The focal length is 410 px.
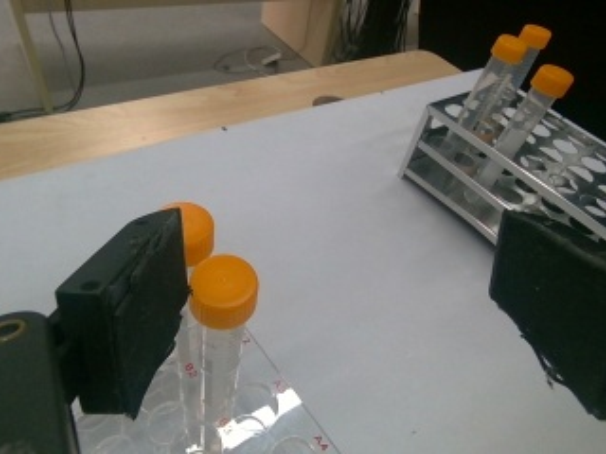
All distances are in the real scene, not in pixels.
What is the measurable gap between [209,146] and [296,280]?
0.153 metres

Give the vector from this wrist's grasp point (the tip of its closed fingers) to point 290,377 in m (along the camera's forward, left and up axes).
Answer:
(0.119, 0.015, -0.082)

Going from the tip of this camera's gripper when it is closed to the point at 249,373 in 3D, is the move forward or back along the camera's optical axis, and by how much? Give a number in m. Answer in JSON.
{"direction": "forward", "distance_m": 0.047}

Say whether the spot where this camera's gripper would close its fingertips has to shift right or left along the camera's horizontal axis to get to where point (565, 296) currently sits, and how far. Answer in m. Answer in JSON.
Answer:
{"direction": "right", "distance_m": 0.038}

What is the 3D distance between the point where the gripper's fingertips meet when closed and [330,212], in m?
0.214

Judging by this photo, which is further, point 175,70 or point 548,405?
point 175,70

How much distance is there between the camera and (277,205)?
32.1cm

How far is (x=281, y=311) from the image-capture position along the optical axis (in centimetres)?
25.8

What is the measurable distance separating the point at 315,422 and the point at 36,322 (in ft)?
0.370

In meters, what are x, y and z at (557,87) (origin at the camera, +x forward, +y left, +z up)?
(0.250, -0.155, 0.085)

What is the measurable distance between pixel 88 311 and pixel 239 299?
59 millimetres

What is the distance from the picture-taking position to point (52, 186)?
0.968 ft

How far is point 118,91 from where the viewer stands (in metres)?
1.609

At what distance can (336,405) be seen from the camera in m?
0.224

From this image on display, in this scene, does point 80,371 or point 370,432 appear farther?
point 370,432

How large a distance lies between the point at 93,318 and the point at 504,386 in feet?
0.835

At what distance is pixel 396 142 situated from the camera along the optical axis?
0.408 metres

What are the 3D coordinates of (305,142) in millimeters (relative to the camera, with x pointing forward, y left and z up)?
(383, -3, 78)

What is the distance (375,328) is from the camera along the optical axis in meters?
0.261

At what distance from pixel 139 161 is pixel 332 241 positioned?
0.548 feet

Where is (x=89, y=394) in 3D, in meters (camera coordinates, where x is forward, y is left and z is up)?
(0.068, 0.036, -0.028)

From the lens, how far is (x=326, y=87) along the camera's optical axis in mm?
501

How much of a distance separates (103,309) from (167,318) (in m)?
0.025

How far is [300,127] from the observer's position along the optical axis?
39.8cm

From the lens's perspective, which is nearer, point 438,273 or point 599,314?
point 599,314

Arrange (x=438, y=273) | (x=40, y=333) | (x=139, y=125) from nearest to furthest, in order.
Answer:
(x=40, y=333) → (x=438, y=273) → (x=139, y=125)

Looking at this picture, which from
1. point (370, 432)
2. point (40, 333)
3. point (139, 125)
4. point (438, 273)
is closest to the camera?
point (40, 333)
